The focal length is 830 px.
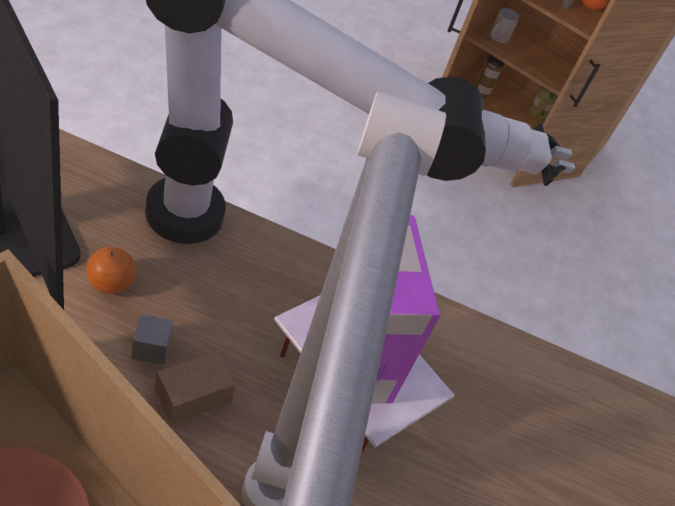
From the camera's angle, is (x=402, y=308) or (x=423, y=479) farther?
(x=423, y=479)

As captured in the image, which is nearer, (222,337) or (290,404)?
(290,404)

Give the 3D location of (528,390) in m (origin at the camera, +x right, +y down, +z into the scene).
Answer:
(0.292, 0.211, 1.265)

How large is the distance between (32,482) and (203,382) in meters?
0.24

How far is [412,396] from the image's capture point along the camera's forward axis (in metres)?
1.11

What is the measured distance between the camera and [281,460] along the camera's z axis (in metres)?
0.96

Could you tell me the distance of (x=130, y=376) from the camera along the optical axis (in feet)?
3.69

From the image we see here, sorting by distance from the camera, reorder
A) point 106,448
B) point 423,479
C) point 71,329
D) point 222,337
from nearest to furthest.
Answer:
point 71,329 → point 106,448 → point 423,479 → point 222,337

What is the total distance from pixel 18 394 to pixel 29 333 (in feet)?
0.40

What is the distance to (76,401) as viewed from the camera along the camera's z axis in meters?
0.99

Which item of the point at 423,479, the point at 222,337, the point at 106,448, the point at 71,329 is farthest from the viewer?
the point at 222,337

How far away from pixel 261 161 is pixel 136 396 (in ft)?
5.07

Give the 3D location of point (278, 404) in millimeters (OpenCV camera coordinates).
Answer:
(-83, 210, 1150)

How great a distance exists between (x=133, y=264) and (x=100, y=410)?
11.79 inches

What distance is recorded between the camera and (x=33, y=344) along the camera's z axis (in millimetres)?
1004

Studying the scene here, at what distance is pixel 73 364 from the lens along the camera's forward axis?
93.4cm

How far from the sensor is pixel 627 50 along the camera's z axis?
2.22 meters

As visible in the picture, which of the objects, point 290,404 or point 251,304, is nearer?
point 290,404

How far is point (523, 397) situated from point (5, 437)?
28.73 inches

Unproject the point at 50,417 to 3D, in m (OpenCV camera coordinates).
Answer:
(-0.367, 0.210, 1.059)

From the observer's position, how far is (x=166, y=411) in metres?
1.10

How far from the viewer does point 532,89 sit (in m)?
2.84

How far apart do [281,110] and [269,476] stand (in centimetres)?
170.0
